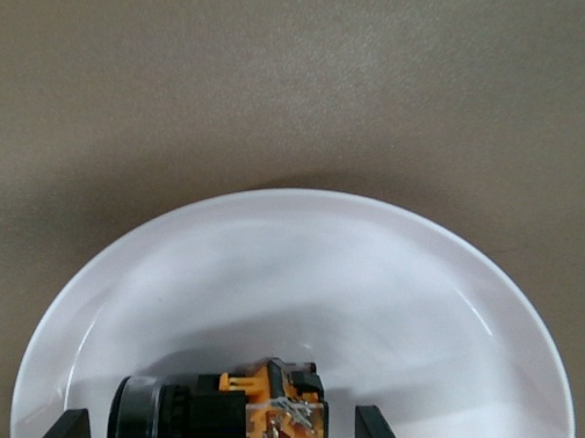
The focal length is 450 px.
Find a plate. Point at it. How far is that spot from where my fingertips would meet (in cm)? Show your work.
Where the fingertips would meet: pixel (222, 415), depth ≈ 16.4 cm
Plate: pixel (348, 284), depth ≈ 15.4 cm
Forward = object depth - fingertip depth = 15.4 - 16.4 = -1.0 cm
Right of the fingertips ≈ 4.4 cm
Down from the fingertips ≈ -4.9 cm
Total distance = √(forward² + right² + down²) = √((-1.0)² + 4.4² + (-4.9)²) = 6.7 cm
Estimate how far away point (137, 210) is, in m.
0.153
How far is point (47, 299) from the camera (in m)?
0.162
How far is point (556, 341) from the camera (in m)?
0.161
